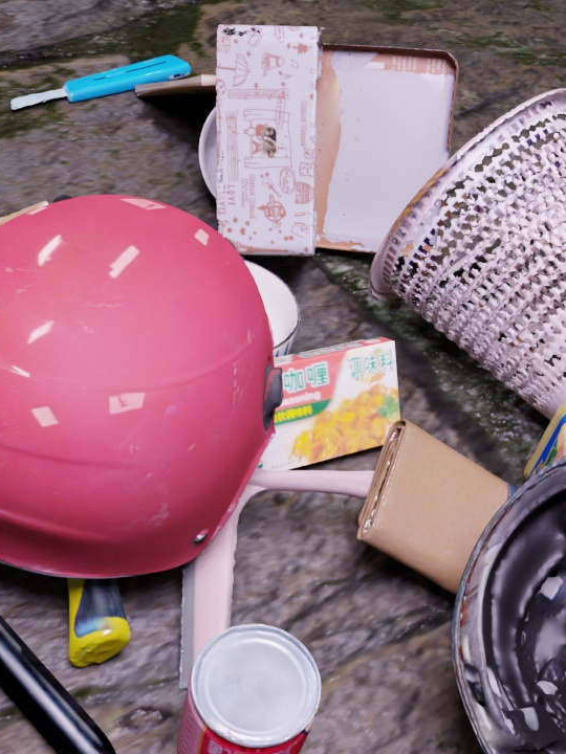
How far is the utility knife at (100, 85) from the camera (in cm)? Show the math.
Edge pixels: (11, 107), (187, 62)
Real size parallel to the image plane ≈ 18.7 cm
Apparent size = √((187 - 11)² + (107 - 62)²) = 182 px
Focal length ≈ 960 px
Depth = focal length · real size / apparent size = 960 · 18.7 / 182 = 98.6 cm
